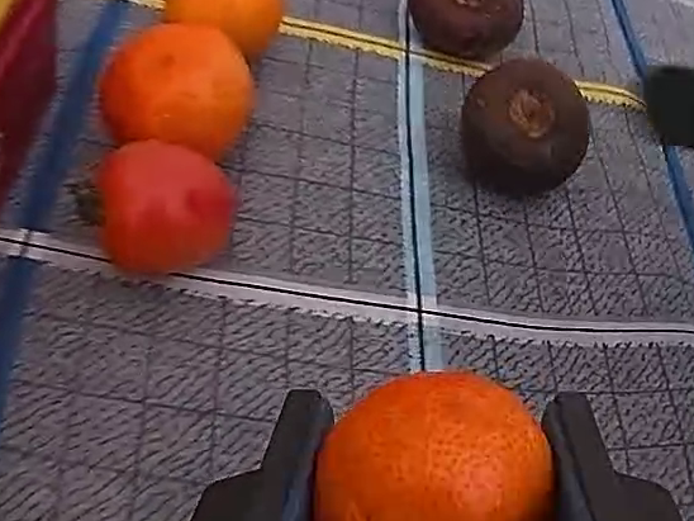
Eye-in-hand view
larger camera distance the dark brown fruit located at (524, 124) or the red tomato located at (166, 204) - The dark brown fruit.
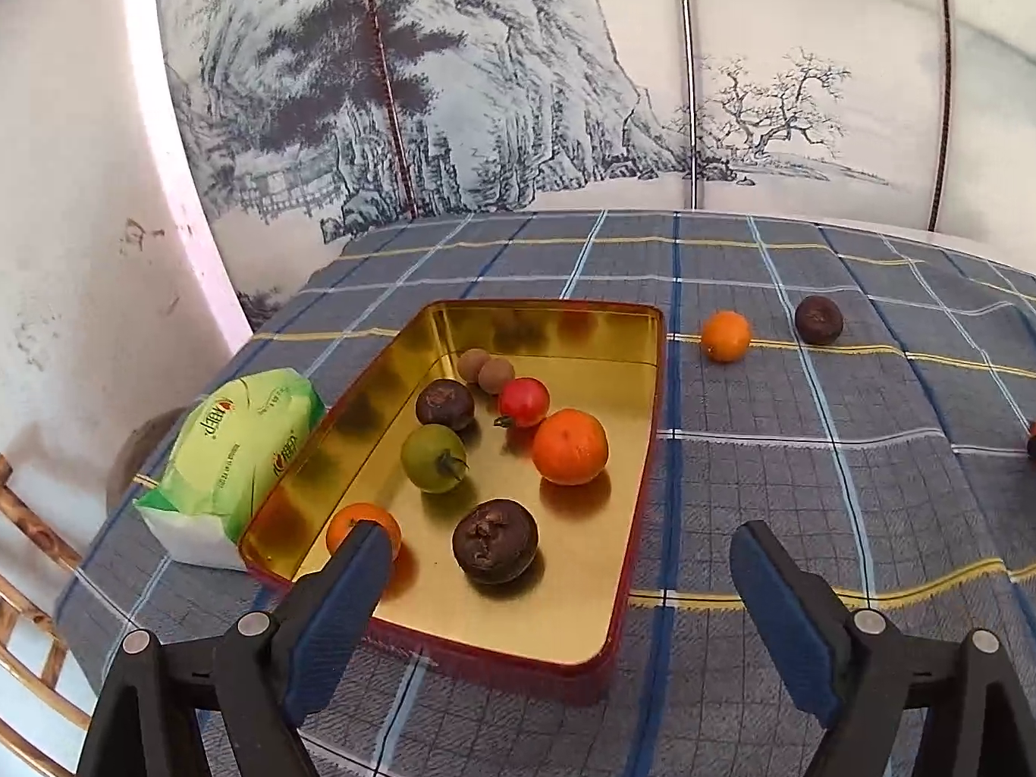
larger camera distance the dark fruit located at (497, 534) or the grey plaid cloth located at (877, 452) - The grey plaid cloth.
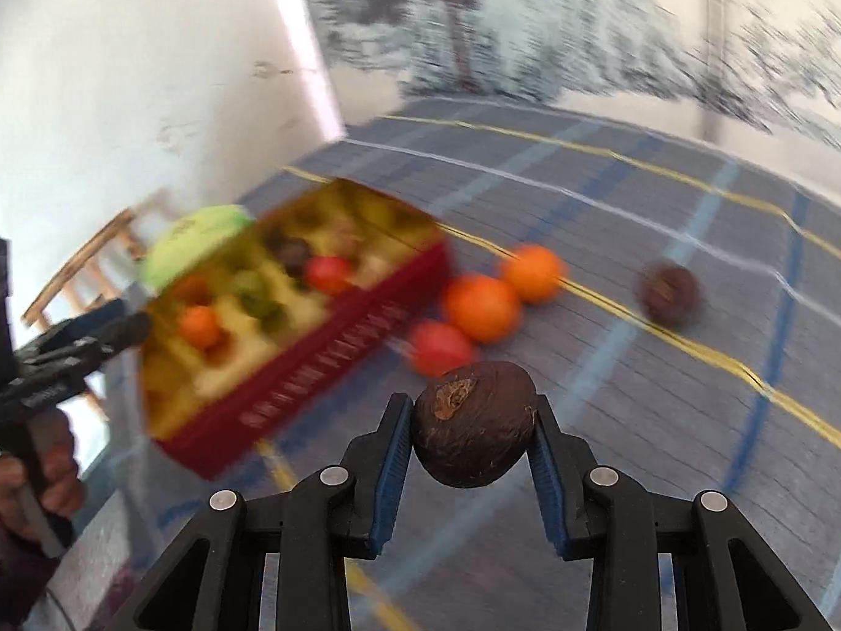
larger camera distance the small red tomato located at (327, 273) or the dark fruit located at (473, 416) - The small red tomato.
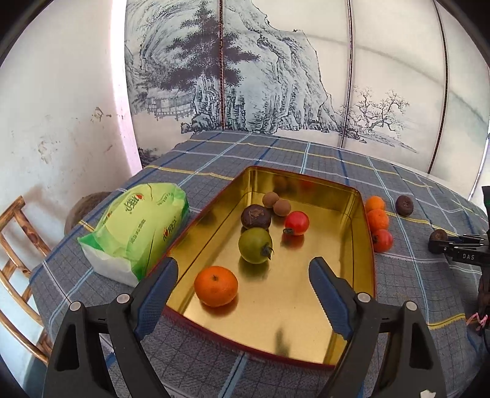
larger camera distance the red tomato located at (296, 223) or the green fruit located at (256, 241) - The red tomato.
